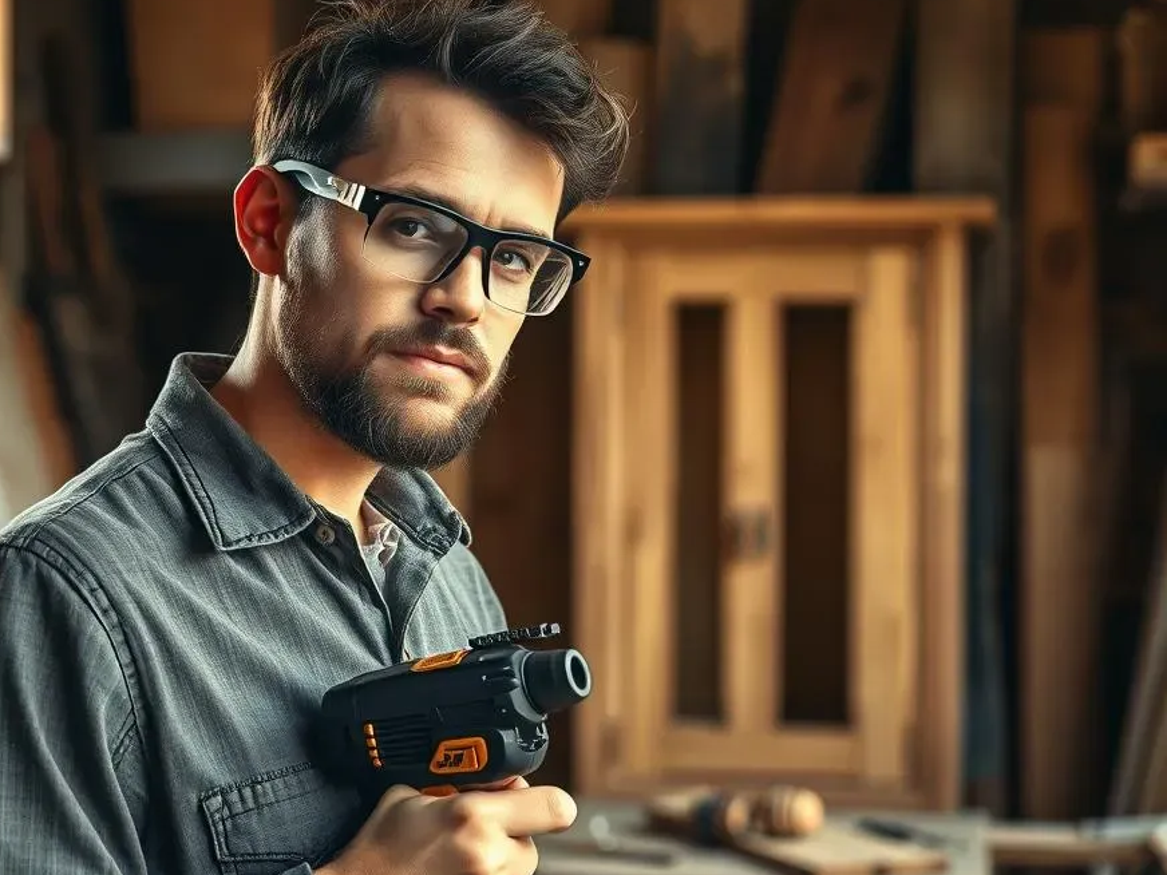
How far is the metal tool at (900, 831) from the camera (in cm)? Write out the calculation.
Opposite edges: (855, 823), (944, 842)
Real size parallel to the image plane ≈ 21.8 cm
Size in the image = √((944 − 855)² + (842 − 823)²) = 91 px
Focal length ≈ 1840 px
Distance = focal length × real size / size in the image = 1840 × 21.8 / 91 = 440.8 cm
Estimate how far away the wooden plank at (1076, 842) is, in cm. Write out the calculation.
Opposite edges: (987, 845), (1147, 845)
Real size parallel to the image plane ≈ 37.8 cm
Size in the image = 1147 − 987 = 160 px
Distance = focal length × real size / size in the image = 1840 × 37.8 / 160 = 434.7 cm
